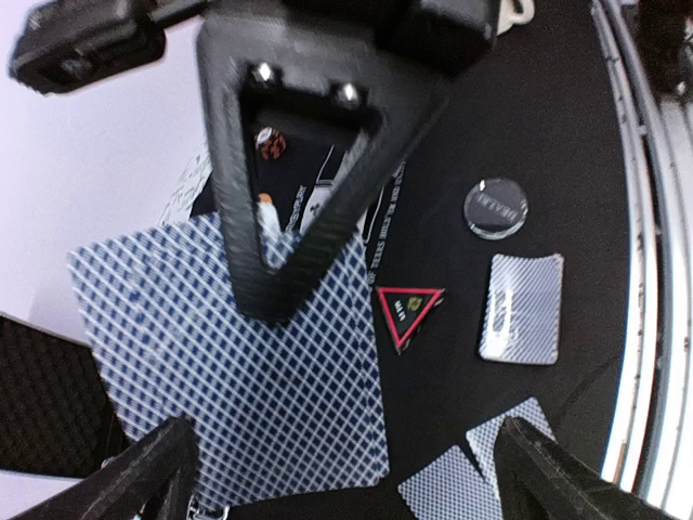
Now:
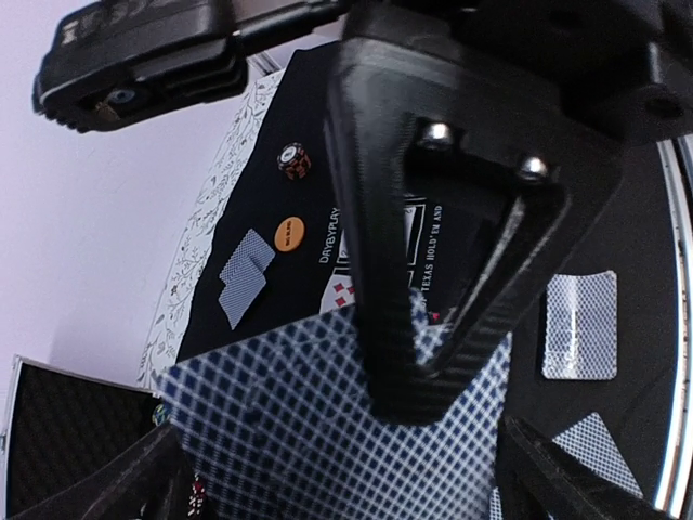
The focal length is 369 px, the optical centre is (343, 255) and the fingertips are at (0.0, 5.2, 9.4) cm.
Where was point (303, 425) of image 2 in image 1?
[175, 310]
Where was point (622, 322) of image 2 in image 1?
[565, 307]
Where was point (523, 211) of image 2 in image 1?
[365, 140]
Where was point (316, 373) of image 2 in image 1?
[187, 267]
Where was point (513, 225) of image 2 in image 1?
[357, 151]
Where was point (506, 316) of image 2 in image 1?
[338, 223]
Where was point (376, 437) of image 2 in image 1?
[241, 333]
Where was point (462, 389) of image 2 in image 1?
[311, 291]
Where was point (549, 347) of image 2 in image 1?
[487, 327]
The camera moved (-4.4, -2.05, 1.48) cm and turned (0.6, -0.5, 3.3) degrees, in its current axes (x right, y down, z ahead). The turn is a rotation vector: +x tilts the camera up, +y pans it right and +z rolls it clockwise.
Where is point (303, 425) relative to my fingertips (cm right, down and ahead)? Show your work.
Match in image 1: (175, 310)
Lens distortion: too large to triangulate
Depth by eye ≈ 7.5 cm
Right of the camera ≈ -0.9 cm
Down from the camera ≈ 3.7 cm
Offset = (right, down, depth) - fingertips = (-0.9, 3.7, 7.5) - (0.0, 5.2, 9.4) = (-0.9, -1.5, -1.9) cm
Would the fingertips close on that exact spot? no
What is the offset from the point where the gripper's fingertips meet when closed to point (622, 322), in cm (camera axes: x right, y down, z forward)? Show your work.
Match in image 1: (565, 307)
Lens distortion: too large to triangulate
Depth by eye ≈ 23.7 cm
Right of the camera ≈ 22.5 cm
Down from the camera ≈ 5.4 cm
Offset = (right, down, depth) - fingertips = (22.5, 5.4, 23.7) - (0.0, 5.2, 9.4) = (22.5, 0.2, 14.3) cm
Would the fingertips close on that exact spot? no
